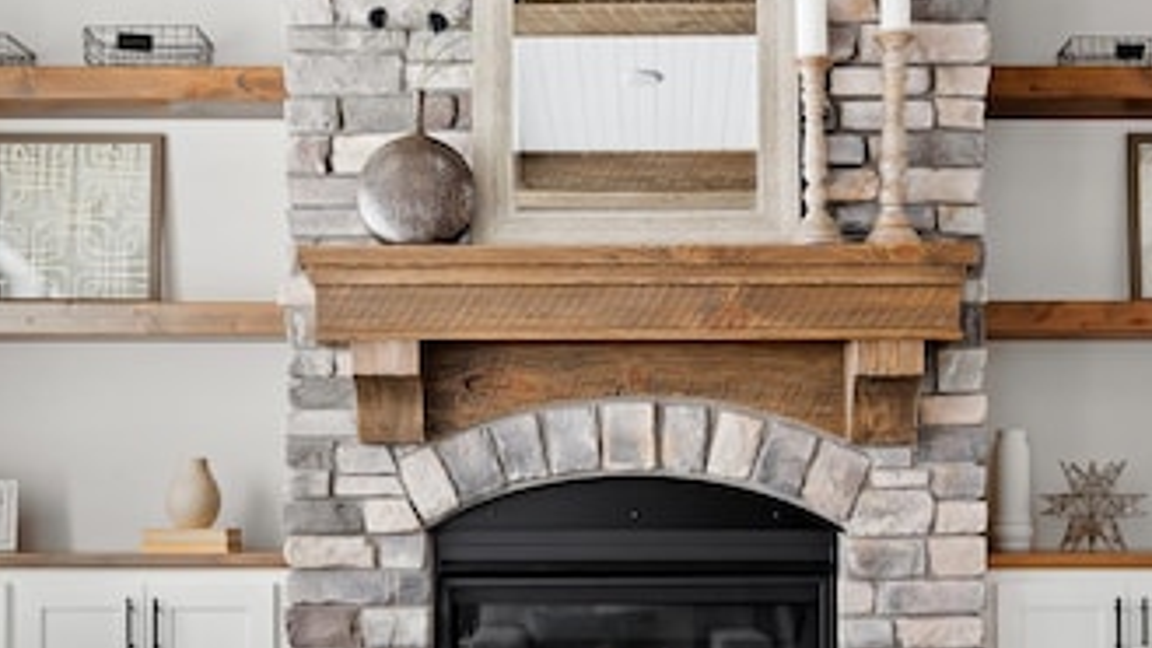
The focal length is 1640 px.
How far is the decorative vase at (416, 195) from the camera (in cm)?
383.6
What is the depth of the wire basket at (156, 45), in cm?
432.8
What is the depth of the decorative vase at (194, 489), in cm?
425.0
